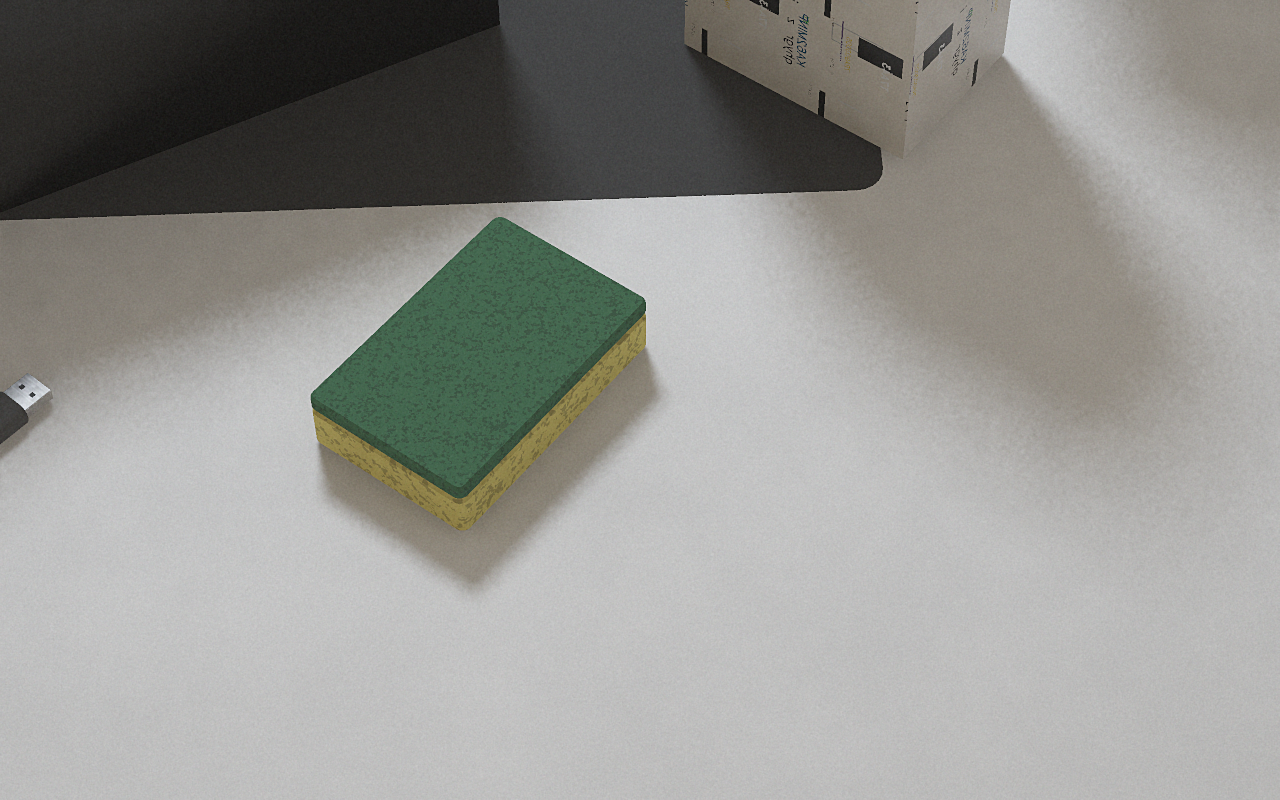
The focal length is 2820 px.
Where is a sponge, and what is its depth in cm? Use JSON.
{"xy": [479, 372], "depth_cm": 94.4}
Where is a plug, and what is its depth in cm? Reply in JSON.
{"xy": [21, 404], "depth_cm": 96.0}
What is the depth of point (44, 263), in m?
1.008
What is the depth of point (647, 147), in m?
1.041
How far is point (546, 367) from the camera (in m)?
0.945
